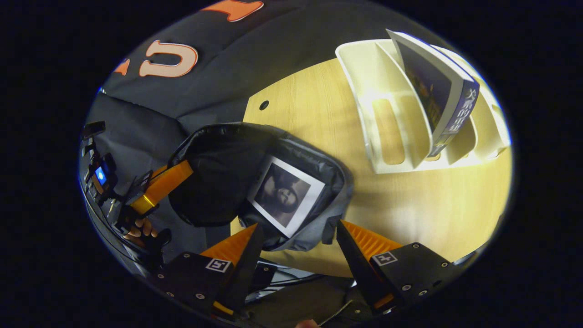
- How far away from the viewer does the surface at 263,209 sit?
(a) 37.0 cm
(b) 77.1 cm
- (a)
- Along the viewing direction, how far away is the surface at 333,275?
(a) 6.4 cm
(b) 10.0 cm
(c) 24.3 cm
(d) 15.6 cm
- (c)
- Please tell me the depth of the surface at 221,250 as seen from the camera.
(a) 8.5 cm
(b) 12.9 cm
(c) 3.6 cm
(d) 5.5 cm
- (a)
- From the camera, how far is the surface at 377,144?
(a) 46.6 cm
(b) 26.3 cm
(c) 14.8 cm
- (b)
- Quick one: depth of the surface at 272,124?
(a) 50.3 cm
(b) 88.8 cm
(c) 28.5 cm
(d) 156.8 cm
- (a)
- Estimate the true distance between the surface at 221,250 and the surface at 377,144.
(a) 31.7 cm
(b) 19.1 cm
- (a)
